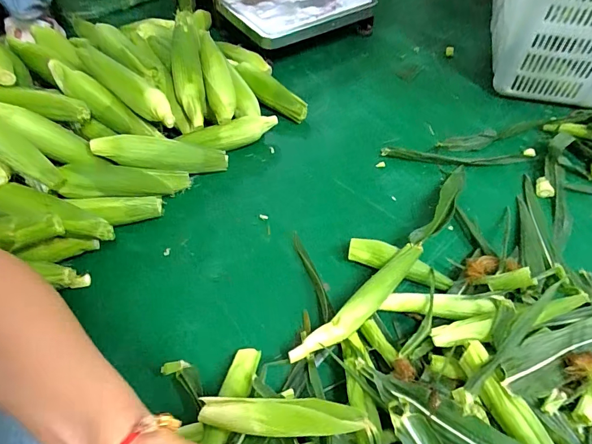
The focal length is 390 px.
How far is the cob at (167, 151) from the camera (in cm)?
70.3
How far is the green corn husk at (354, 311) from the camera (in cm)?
52.9
